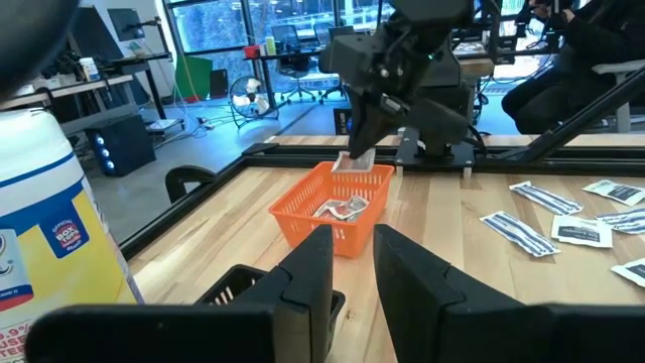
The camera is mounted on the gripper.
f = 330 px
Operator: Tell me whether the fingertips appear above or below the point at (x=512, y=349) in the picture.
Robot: above
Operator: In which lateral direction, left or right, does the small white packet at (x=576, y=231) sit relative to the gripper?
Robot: right
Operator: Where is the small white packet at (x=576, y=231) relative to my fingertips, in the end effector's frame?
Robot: 282 millimeters to the right; 123 millimeters down; 238 millimeters forward
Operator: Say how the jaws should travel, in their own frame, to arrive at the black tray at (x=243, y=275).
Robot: 86 millimeters to the left; 126 millimeters down; 157 millimeters forward
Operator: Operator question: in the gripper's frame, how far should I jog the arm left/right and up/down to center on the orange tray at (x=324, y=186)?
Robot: 13 millimeters to the left; 119 millimeters down
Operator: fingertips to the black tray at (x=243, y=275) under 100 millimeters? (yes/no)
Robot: no
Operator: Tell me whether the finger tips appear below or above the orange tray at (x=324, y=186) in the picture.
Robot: below
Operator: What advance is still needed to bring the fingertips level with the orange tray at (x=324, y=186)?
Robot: 378 millimeters
